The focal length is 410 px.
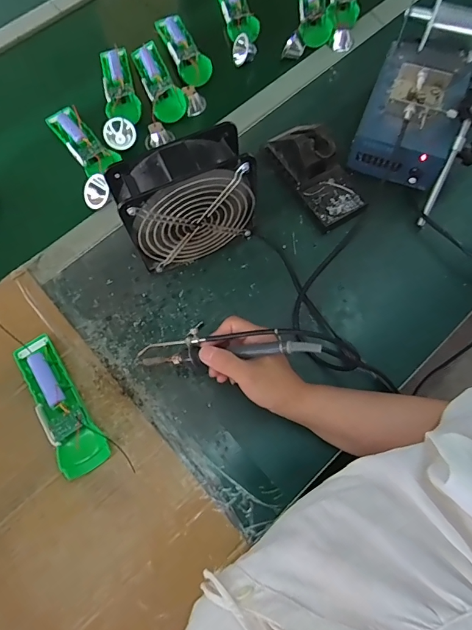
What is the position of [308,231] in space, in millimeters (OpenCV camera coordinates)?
(93, -107, 527)

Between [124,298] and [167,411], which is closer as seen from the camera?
[167,411]

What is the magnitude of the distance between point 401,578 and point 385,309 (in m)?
0.322

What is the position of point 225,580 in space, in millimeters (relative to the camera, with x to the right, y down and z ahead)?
(-8, 196, 304)

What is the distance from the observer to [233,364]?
0.401 meters

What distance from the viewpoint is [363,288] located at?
1.617 feet

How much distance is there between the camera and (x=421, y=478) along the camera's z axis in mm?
257

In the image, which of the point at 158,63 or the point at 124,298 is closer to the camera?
the point at 124,298

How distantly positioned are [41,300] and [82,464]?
0.209 m

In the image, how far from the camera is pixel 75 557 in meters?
0.399

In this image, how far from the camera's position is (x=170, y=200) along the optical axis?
41.4 cm

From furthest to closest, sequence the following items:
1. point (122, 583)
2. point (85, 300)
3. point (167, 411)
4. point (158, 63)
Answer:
point (158, 63)
point (85, 300)
point (167, 411)
point (122, 583)

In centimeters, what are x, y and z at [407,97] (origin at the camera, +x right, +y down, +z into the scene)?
(19.1, -24.2, 46.0)

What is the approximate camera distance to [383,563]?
0.231m

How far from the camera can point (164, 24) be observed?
0.623m

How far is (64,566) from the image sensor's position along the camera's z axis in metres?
0.396

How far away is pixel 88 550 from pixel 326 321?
0.344m

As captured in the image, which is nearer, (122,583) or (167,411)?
(122,583)

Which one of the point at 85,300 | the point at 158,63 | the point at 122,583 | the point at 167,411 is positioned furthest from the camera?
the point at 158,63

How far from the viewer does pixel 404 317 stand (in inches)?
19.13

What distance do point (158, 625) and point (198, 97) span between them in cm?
62.9

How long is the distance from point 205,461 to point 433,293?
0.326m

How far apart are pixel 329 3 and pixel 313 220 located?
0.326m
